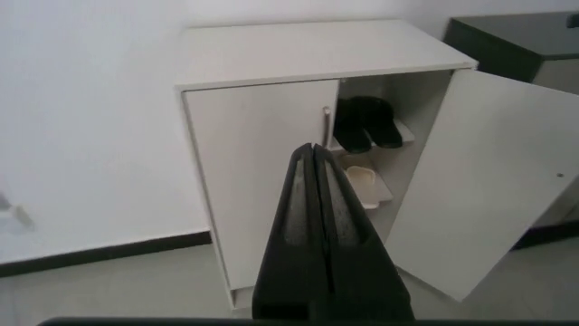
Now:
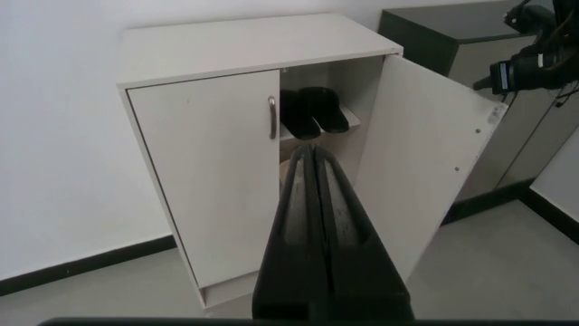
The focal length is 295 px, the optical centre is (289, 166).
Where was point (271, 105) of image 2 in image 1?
[326, 115]
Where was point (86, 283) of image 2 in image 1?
[126, 268]
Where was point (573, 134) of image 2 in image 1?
out of view
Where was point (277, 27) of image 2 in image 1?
[337, 33]
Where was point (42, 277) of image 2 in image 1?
[88, 256]
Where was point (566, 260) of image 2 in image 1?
out of view
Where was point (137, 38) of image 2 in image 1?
[197, 38]
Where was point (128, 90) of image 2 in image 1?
[184, 92]
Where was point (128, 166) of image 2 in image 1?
[175, 161]
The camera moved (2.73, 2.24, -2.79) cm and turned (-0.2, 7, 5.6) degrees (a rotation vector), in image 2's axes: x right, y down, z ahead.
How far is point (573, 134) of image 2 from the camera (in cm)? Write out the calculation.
Same point in image 1: out of view, so can't triangulate
Depth ≈ 130.7 cm
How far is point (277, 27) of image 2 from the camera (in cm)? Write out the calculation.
Same point in image 1: (337, 33)
Lens distortion: small
Without the rotation = (337, 33) rotated by (0.2, -7, -5.6) degrees = (288, 31)
Disparity in x = 288 − 277 = 11 px
Pixels from centre = 288 − 289 = -1 px
Depth = (focal length × move right − pixels from centre × move ahead) / disparity = (295 × 2.73 − (-1) × (-2.79)) / 11 = (805.35 − 2.79) / 11 = 802.56 / 11 = 73.0 cm
